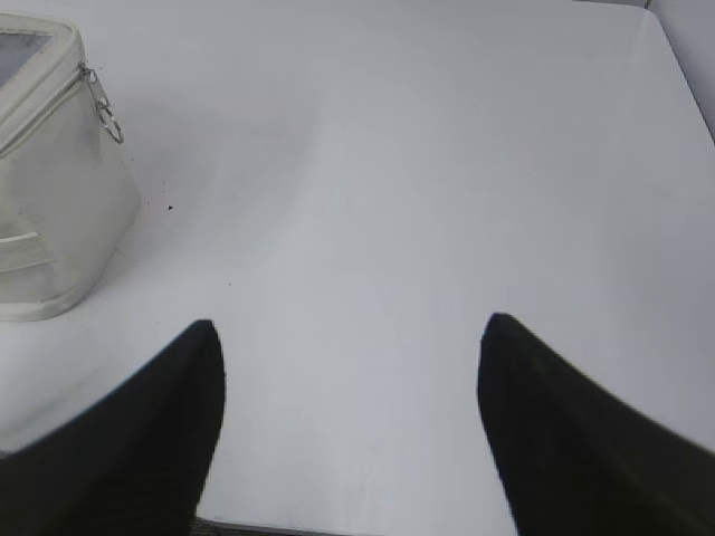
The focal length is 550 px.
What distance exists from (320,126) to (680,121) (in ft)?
1.103

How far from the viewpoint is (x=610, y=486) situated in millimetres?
65

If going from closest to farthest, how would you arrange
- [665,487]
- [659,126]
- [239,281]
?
[665,487], [239,281], [659,126]

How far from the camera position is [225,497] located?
320 millimetres

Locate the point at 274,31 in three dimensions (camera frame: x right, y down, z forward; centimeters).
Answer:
(-9.2, -23.1, 59.0)

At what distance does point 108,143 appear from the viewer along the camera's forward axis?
37.3cm

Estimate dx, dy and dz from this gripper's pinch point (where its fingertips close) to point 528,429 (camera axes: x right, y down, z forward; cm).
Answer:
(3.0, 0.6, -2.7)

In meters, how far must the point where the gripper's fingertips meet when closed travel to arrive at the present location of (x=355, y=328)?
0.265

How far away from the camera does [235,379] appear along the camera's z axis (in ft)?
1.186

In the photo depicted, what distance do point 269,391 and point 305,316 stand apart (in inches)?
2.30

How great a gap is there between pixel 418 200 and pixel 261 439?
0.734 feet

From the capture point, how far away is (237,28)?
593 mm

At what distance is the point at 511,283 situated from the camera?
0.409m

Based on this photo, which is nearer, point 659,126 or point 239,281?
point 239,281

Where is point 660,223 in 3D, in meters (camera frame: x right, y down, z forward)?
(0.241, -0.019, 0.444)

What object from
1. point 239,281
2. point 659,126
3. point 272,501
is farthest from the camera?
point 659,126

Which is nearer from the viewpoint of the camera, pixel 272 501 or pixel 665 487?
pixel 665 487

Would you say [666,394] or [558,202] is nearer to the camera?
[666,394]

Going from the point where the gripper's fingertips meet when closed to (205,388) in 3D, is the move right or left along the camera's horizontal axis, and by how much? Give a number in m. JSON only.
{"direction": "left", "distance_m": 0.028}

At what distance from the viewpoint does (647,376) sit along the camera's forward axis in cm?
36.7

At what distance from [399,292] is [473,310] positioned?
0.055 metres

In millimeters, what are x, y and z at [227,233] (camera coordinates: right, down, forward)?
(-104, -11, 431)

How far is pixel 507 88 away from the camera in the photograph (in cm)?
54.0

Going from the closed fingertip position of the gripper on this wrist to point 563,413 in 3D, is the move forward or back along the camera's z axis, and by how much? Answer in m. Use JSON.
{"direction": "back", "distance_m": 0.040}

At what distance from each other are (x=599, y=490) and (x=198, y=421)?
0.068m

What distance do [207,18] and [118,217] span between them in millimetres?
300

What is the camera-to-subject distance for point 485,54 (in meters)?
0.573
